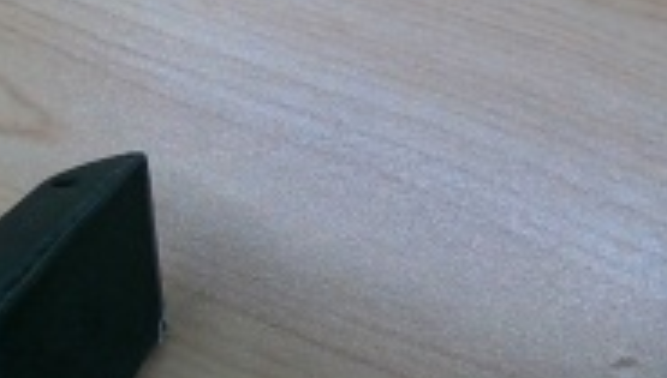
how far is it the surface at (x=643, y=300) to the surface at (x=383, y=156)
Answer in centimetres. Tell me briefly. As the crow flies, the surface at (x=643, y=300) to the surface at (x=383, y=156) is 4.1 cm.
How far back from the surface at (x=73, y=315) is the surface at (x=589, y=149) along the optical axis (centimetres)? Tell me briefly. The depth of the surface at (x=589, y=149) exceeds that of the surface at (x=73, y=315) by 3.6 cm.
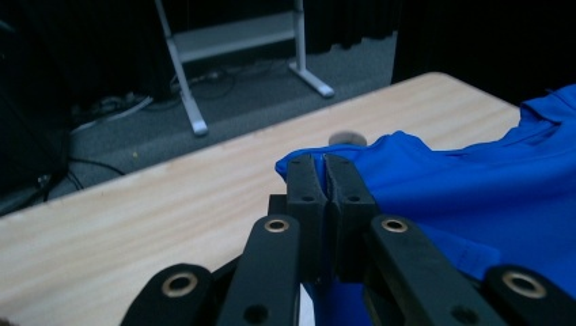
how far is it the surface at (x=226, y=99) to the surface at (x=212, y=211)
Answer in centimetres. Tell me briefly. As the crow flies, the surface at (x=226, y=99) to the surface at (x=212, y=211) is 149.1 cm.
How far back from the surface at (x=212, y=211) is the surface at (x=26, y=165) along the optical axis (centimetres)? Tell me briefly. The depth of the surface at (x=26, y=165) exceeds that of the surface at (x=212, y=211) by 87.0 cm.
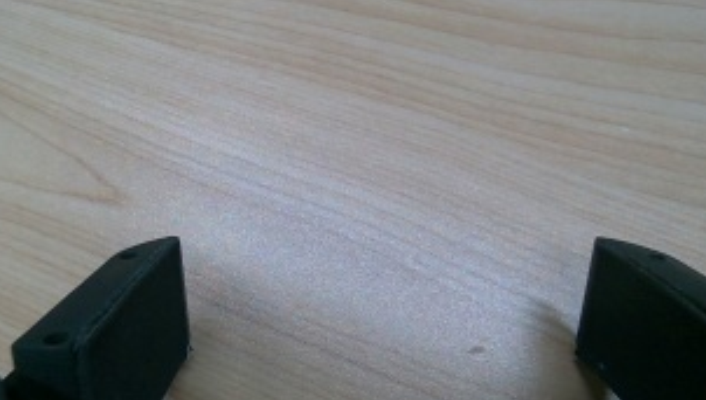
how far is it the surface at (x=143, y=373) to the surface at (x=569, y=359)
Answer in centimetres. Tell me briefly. As the crow flies, the surface at (x=143, y=373) to the surface at (x=569, y=359) is 8.0 cm.
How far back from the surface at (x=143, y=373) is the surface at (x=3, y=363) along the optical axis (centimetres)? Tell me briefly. The depth of the surface at (x=3, y=363) exceeds that of the surface at (x=143, y=373) by 2.4 cm.
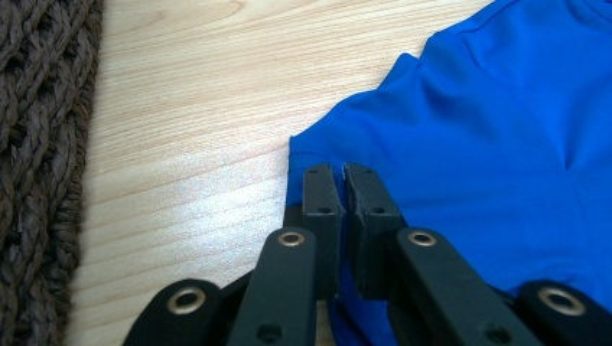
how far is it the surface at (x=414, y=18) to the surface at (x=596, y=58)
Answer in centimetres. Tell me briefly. As the crow flies, the surface at (x=414, y=18) to the surface at (x=596, y=58) is 8.9 cm.
